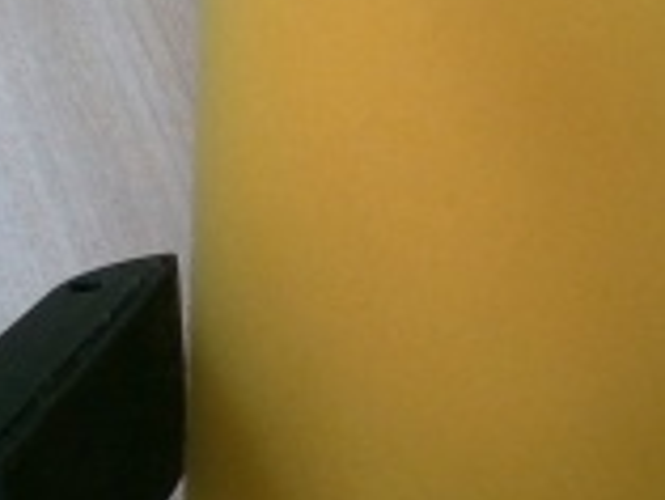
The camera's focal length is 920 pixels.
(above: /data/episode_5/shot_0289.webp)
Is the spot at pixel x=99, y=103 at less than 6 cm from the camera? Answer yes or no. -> No
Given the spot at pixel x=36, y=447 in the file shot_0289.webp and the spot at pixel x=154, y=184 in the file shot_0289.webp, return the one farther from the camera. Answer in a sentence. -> Between the spot at pixel x=36, y=447 in the file shot_0289.webp and the spot at pixel x=154, y=184 in the file shot_0289.webp, the one lying at greater depth is the spot at pixel x=154, y=184 in the file shot_0289.webp.
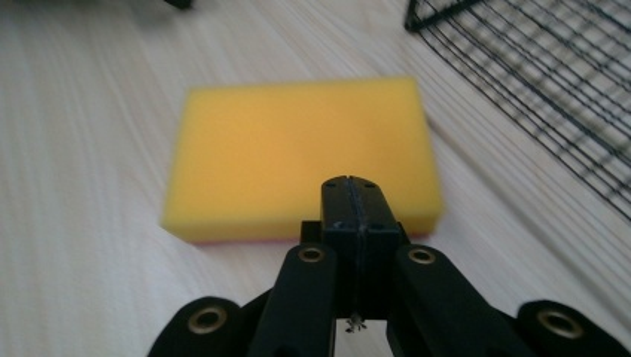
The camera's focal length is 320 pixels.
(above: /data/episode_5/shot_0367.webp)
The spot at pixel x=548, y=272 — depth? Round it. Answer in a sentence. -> The spot at pixel x=548, y=272 is at a depth of 13 cm.
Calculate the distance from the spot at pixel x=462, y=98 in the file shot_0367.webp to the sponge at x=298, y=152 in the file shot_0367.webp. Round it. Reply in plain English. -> Straight-line distance, the spot at pixel x=462, y=98 in the file shot_0367.webp to the sponge at x=298, y=152 in the file shot_0367.webp: 10 cm.
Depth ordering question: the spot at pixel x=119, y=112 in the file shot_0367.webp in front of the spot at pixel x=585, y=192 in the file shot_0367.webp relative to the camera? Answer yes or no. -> No
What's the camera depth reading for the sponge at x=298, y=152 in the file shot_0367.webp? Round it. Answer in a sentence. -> Along the camera's viewing axis, the sponge at x=298, y=152 in the file shot_0367.webp is 13 cm out.
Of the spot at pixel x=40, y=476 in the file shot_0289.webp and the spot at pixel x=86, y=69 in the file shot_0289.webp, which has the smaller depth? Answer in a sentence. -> When the spot at pixel x=40, y=476 in the file shot_0289.webp and the spot at pixel x=86, y=69 in the file shot_0289.webp are compared by distance to the camera, the closer is the spot at pixel x=40, y=476 in the file shot_0289.webp.
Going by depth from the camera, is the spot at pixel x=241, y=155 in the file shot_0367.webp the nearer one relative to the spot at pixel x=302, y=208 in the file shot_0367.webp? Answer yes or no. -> No
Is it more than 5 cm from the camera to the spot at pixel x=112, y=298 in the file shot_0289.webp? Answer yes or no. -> Yes
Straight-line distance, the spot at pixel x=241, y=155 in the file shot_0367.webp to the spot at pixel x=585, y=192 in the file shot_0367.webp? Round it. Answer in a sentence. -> The spot at pixel x=241, y=155 in the file shot_0367.webp and the spot at pixel x=585, y=192 in the file shot_0367.webp sit about 16 cm from each other.
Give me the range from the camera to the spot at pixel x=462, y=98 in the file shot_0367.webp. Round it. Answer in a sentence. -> Measured from the camera, the spot at pixel x=462, y=98 in the file shot_0367.webp is 18 cm away.
